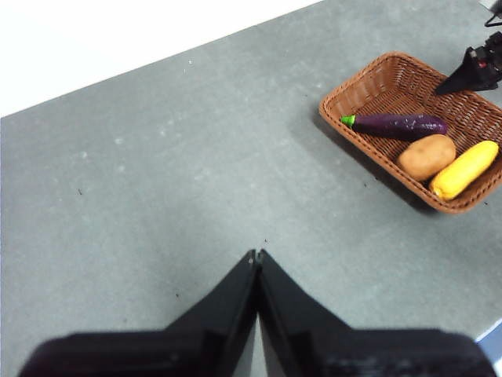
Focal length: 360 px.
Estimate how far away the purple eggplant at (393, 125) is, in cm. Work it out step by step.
Physical span ≈ 4.0 cm
Edge pixels: (393, 113), (393, 138)
Span in the image = 138 − 113 = 25 px
Distance = focal length × physical span / span in the image = 360 × 4.0 / 25 = 57.6 cm
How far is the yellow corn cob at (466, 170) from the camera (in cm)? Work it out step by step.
Physical span ≈ 3.8 cm
Edge pixels: (457, 159), (475, 180)
Span in the image = √((475 − 457)² + (180 − 159)²) = 28 px
Distance = focal length × physical span / span in the image = 360 × 3.8 / 28 = 48.9 cm
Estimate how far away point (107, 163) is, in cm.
63.4
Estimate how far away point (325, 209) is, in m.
0.559
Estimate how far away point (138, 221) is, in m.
0.561
